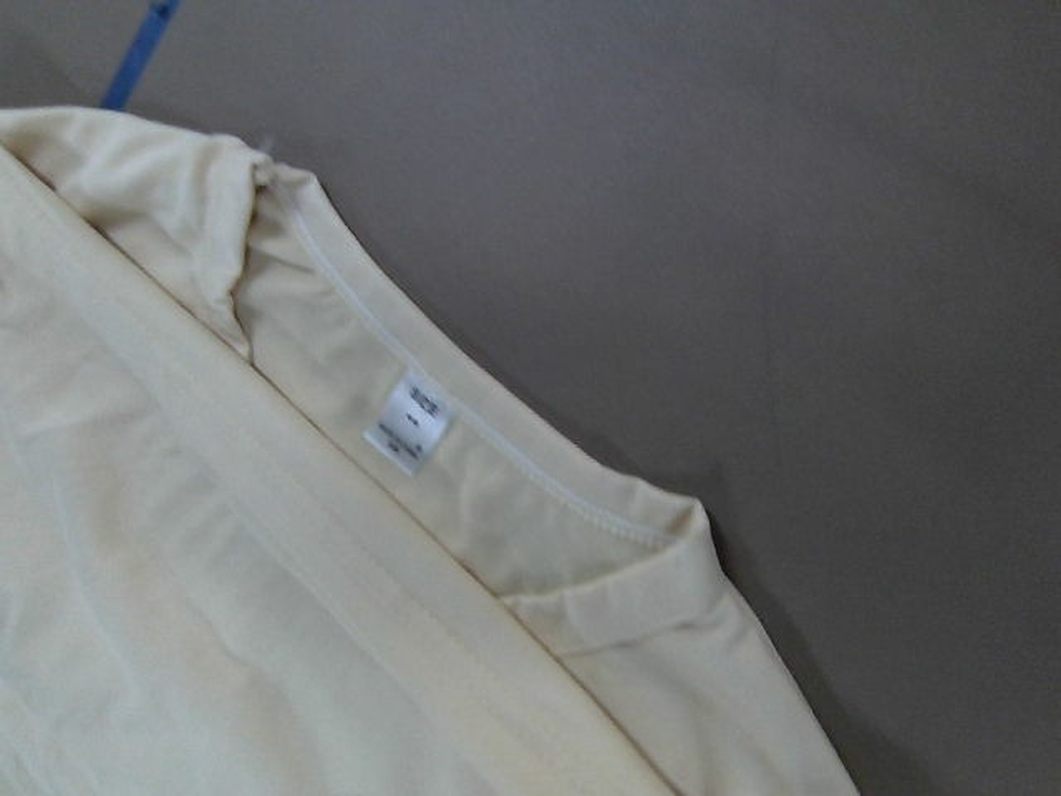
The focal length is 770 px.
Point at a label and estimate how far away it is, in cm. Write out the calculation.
Pixel: (408, 422)
Edges: (386, 404), (438, 443)
Apparent size = sqrt((438 - 386)^2 + (443 - 404)^2) = 65 px
Physical size ≈ 2.2 cm
Depth = focal length * physical size / apparent size = 770 * 2.2 / 65 = 26.1 cm
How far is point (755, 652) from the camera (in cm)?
21.0
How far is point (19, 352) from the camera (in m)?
0.29
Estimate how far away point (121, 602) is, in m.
0.28
